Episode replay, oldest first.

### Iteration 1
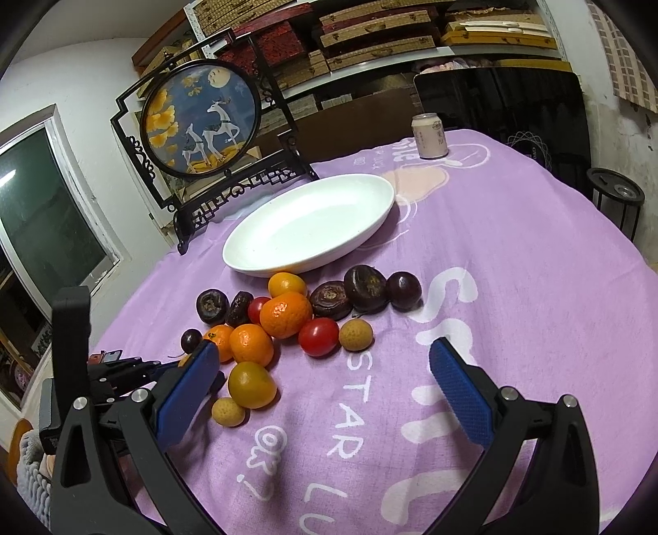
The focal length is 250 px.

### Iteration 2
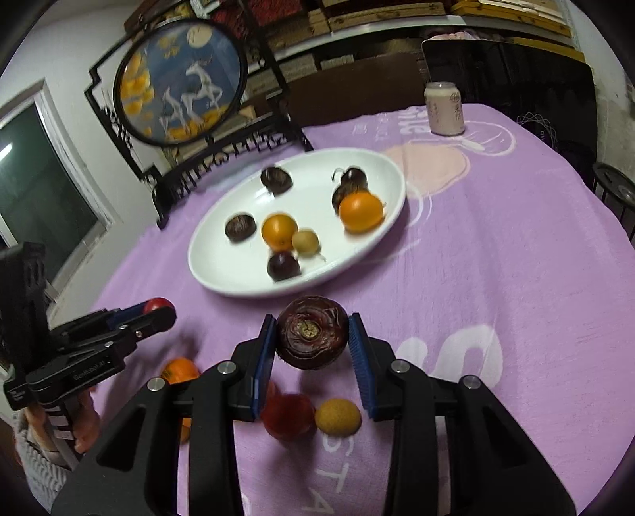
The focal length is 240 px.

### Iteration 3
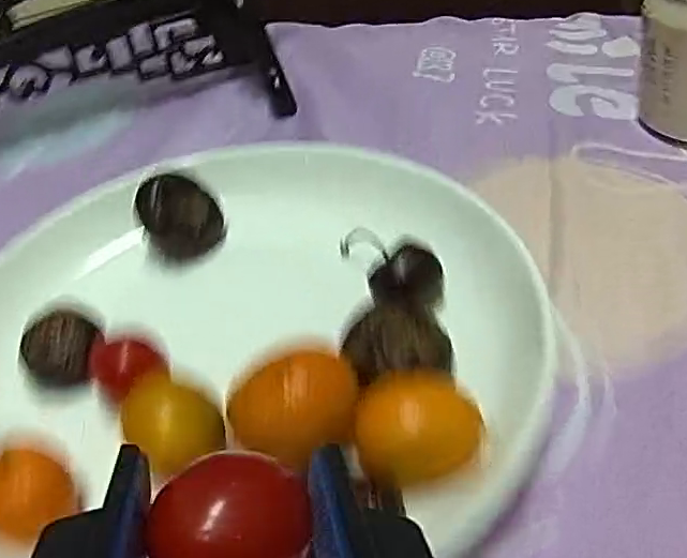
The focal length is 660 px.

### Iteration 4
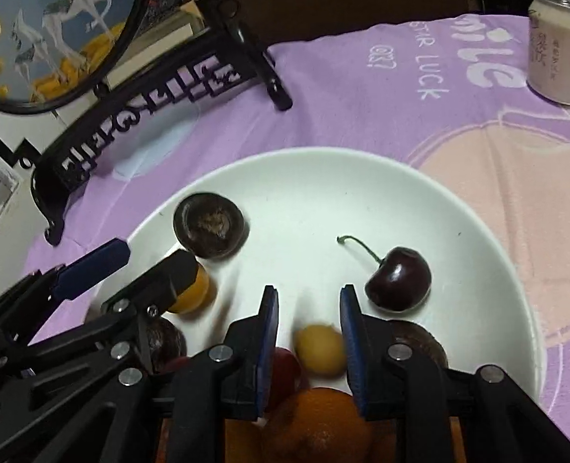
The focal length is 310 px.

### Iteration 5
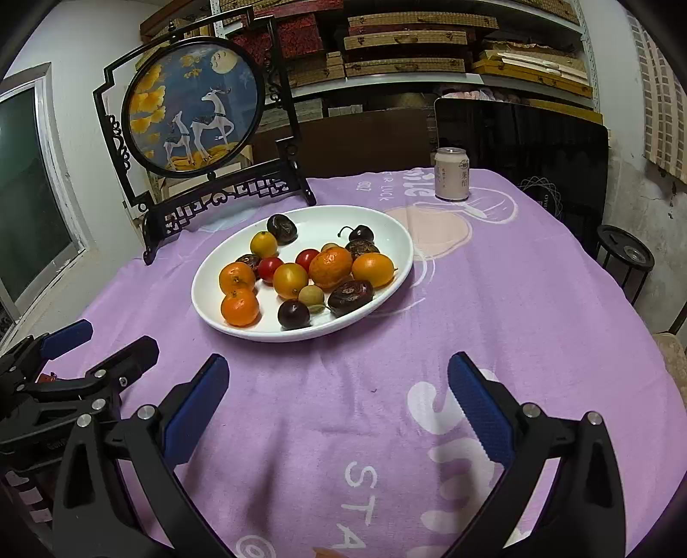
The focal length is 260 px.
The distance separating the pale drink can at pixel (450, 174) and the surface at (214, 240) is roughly 450 mm.
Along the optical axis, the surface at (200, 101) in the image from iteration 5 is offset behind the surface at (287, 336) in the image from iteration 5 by 185 mm.
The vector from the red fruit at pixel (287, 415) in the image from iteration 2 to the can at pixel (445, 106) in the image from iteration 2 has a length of 441 mm.
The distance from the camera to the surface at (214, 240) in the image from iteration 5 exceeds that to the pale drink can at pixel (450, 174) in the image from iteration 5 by 64 mm.
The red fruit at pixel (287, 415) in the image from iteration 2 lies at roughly 118 mm from the camera.
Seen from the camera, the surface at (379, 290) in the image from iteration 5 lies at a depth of 252 mm.
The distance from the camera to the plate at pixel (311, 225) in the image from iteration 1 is 378 mm.
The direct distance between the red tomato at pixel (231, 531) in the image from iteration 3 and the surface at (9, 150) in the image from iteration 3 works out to 494 mm.
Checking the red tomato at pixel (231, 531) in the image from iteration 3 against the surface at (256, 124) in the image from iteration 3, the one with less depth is the red tomato at pixel (231, 531) in the image from iteration 3.
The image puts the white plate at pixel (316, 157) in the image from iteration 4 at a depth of 180 mm.
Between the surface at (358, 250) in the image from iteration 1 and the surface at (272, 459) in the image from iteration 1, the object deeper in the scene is the surface at (358, 250) in the image from iteration 1.
